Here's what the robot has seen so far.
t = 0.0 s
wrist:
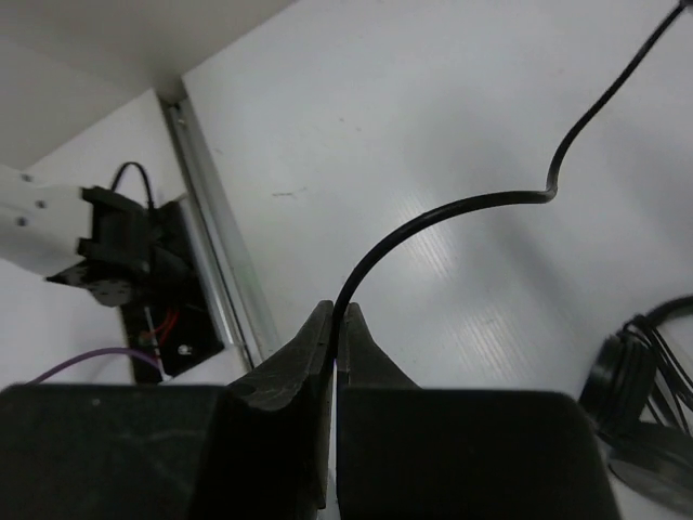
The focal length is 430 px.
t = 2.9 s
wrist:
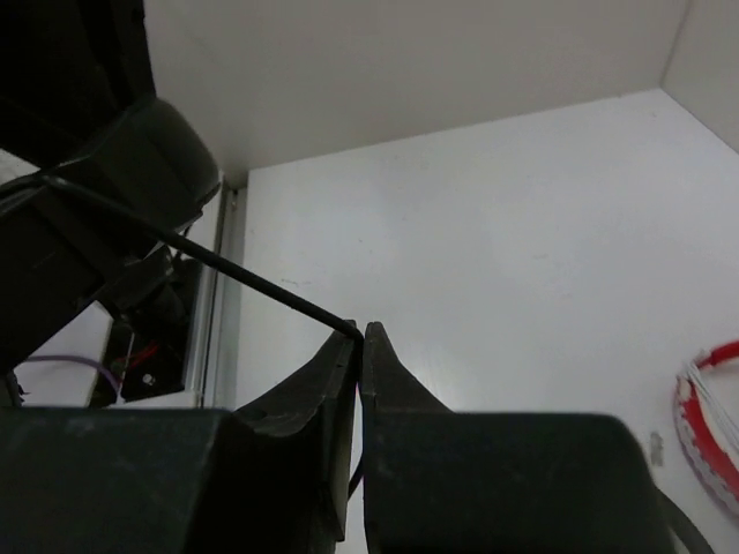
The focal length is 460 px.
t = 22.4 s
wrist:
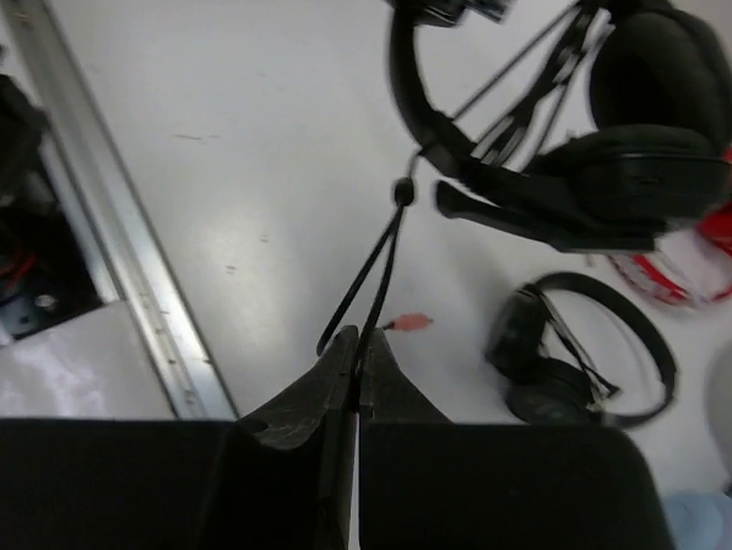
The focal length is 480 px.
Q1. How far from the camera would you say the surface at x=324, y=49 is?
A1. It's about 0.54 m away.

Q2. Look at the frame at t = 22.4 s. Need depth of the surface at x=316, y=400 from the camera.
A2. About 0.09 m from the camera.

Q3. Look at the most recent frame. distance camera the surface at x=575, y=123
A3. It's 0.57 m away.

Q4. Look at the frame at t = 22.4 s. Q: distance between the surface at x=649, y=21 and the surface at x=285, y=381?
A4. That's roughly 0.34 m.

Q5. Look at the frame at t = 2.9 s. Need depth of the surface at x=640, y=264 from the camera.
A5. That's 0.52 m.

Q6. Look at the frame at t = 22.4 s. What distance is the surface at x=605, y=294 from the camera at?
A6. Around 0.47 m.

